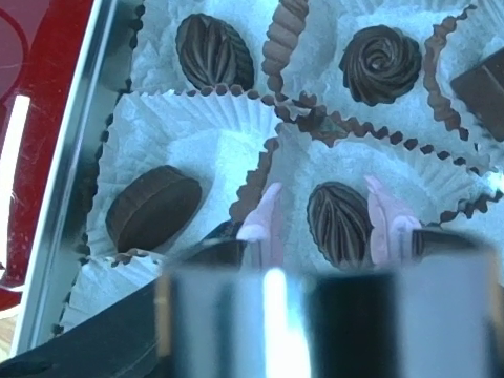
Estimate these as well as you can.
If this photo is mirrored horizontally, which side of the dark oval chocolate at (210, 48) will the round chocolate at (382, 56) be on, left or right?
Left
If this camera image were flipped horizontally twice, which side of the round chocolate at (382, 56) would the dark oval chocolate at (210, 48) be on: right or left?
Left
